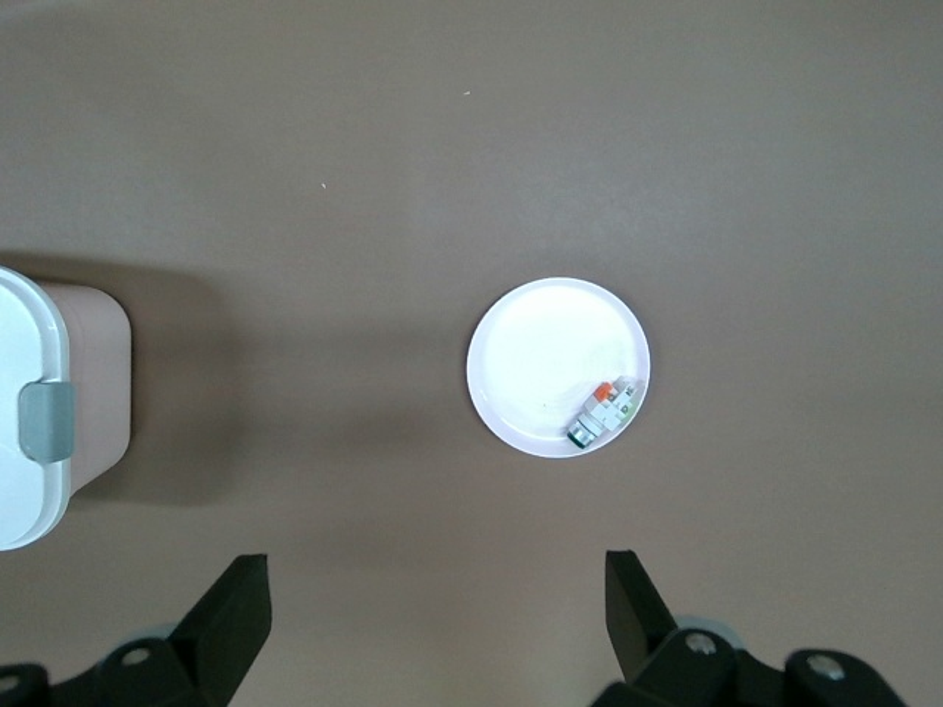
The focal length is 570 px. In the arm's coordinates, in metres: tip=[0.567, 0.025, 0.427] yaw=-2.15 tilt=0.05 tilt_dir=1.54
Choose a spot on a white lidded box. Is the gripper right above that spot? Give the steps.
White lidded box: pixel (30, 339)
Spot straight below the gripper: (478, 355)
Error right in the picture ~ -0.344 m
Error up in the picture ~ 0.037 m
Picture right, in the arm's axes = (cos(yaw), sin(yaw)) = (cos(-2.15), sin(-2.15)) = (-0.547, -0.837)
Picture up, in the arm's axes = (-sin(yaw), cos(yaw)) = (0.837, -0.547)
Move = error right * picture right + error up * picture up = -0.344 * (-0.547, -0.837) + 0.037 * (0.837, -0.547) = (0.219, 0.268) m
New position = tip + move = (0.567, 0.025) + (0.219, 0.268) = (0.786, 0.293) m
Distance to move = sqrt(0.219**2 + 0.268**2) = 0.346 m
Lined up (within 0.02 m)? 0.346 >= 0.02, so no
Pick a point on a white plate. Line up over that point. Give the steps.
White plate: pixel (537, 354)
Spot straight below the gripper: (478, 355)
Error right in the picture ~ 0.060 m
Error up in the picture ~ -0.001 m
Picture right, in the arm's axes = (cos(yaw), sin(yaw)) = (cos(-2.15), sin(-2.15)) = (-0.547, -0.837)
Picture up, in the arm's axes = (-sin(yaw), cos(yaw)) = (0.837, -0.547)
Move = error right * picture right + error up * picture up = 0.060 * (-0.547, -0.837) + (-0.001) * (0.837, -0.547) = (-0.034, -0.050) m
New position = tip + move = (0.567, 0.025) + (-0.034, -0.050) = (0.533, -0.025) m
Distance to move = sqrt((-0.034)**2 + (-0.050)**2) = 0.060 m
Lined up before moving (within 0.02 m)? 0.060 >= 0.02, so no
